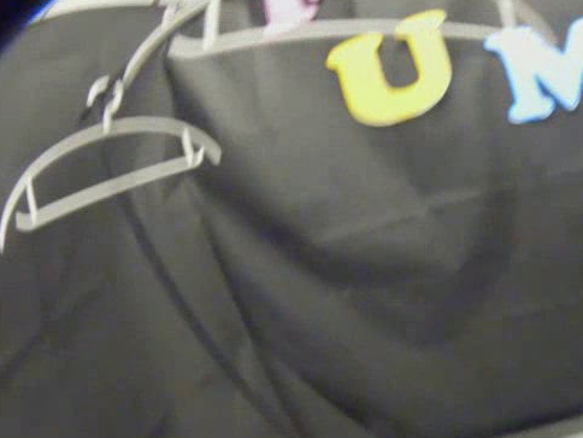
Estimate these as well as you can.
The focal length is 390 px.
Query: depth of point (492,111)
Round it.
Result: It's about 84 cm away.
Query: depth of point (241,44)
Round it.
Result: It's about 111 cm away.
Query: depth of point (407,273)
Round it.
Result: It's about 96 cm away.
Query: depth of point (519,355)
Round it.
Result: It's about 87 cm away.
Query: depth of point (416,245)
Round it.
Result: It's about 94 cm away.
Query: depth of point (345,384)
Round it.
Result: It's about 110 cm away.
